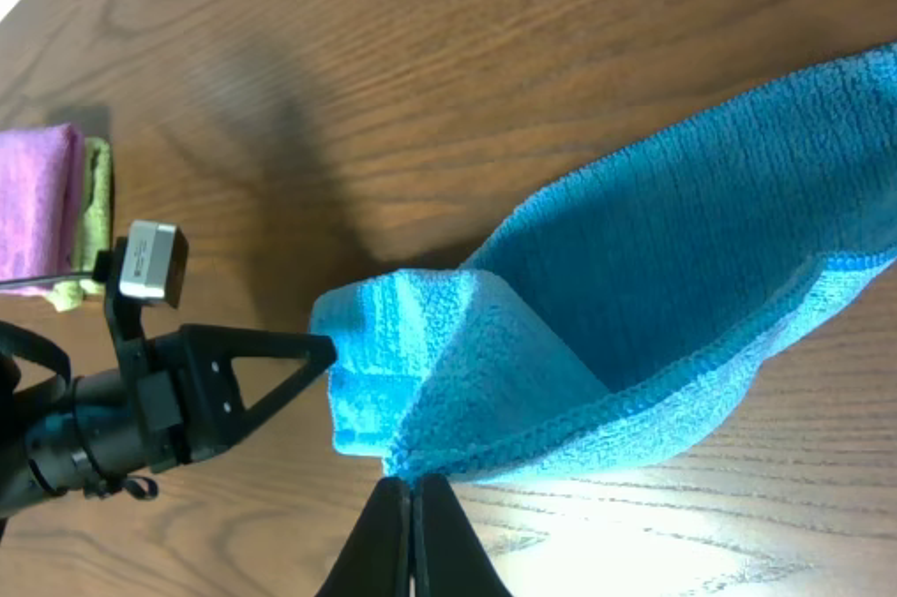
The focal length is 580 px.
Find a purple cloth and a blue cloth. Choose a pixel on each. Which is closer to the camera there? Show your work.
Purple cloth: pixel (34, 158), depth ≈ 48.7 cm
Blue cloth: pixel (650, 241), depth ≈ 24.8 cm
Comparison: 24.8 < 48.7
Answer: blue cloth
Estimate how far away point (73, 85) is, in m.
0.557
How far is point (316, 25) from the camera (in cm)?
36.7
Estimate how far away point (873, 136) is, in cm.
20.1
